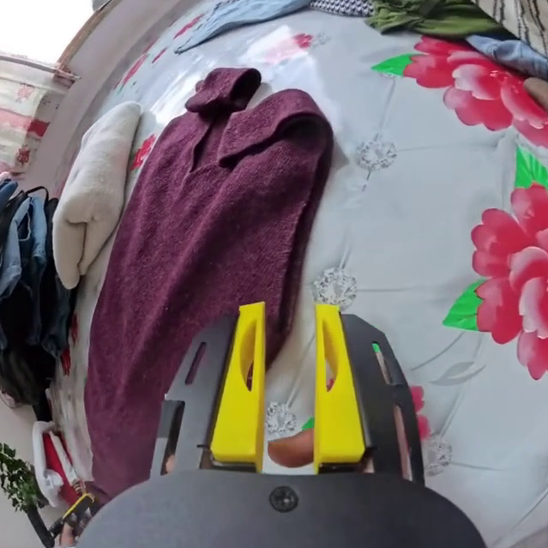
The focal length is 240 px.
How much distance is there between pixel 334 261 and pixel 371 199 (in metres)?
0.061

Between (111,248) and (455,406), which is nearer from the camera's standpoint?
(455,406)

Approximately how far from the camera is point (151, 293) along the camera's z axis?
0.986 ft

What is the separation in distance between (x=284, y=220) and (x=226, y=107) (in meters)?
0.224

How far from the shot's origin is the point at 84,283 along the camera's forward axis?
0.528m

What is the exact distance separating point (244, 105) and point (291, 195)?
0.192 meters

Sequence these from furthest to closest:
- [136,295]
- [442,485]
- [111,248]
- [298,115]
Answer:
1. [111,248]
2. [136,295]
3. [298,115]
4. [442,485]

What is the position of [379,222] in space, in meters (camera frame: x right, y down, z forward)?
(0.083, -0.043, 0.181)

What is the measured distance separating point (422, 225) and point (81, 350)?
0.762m

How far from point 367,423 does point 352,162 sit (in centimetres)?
20.9

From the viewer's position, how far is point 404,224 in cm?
17.0

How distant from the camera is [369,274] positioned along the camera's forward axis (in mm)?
177

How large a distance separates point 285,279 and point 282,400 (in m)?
0.108

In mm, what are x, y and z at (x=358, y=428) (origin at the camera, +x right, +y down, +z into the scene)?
(25, 44, 58)

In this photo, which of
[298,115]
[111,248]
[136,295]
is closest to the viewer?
[298,115]

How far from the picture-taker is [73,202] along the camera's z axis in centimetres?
34.3

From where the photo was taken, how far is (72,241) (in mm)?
405

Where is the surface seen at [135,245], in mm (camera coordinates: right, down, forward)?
(-214, -50, 342)

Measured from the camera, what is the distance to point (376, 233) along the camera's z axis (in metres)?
0.180

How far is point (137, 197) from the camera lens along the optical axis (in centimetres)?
38.4

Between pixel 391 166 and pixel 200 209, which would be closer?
pixel 391 166

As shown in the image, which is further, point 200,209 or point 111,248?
point 111,248

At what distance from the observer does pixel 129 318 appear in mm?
321
